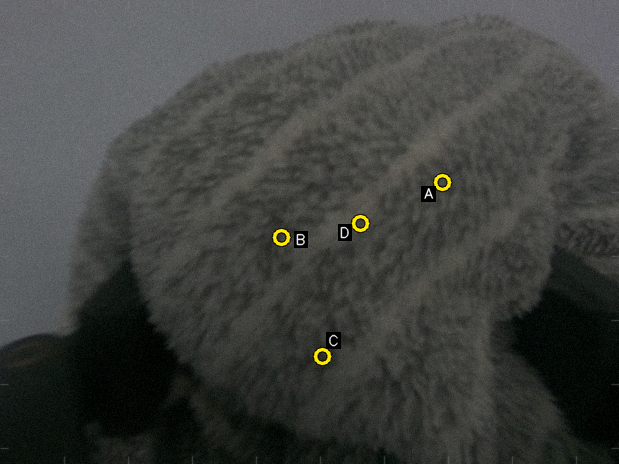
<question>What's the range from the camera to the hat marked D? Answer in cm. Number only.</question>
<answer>6.1</answer>
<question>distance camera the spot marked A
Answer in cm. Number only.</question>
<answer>6.4</answer>
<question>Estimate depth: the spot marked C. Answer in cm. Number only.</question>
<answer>6.0</answer>
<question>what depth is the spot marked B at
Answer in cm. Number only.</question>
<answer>6.0</answer>
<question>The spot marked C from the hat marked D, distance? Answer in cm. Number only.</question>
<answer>2.0</answer>
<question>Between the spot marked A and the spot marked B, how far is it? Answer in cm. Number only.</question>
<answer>2.6</answer>
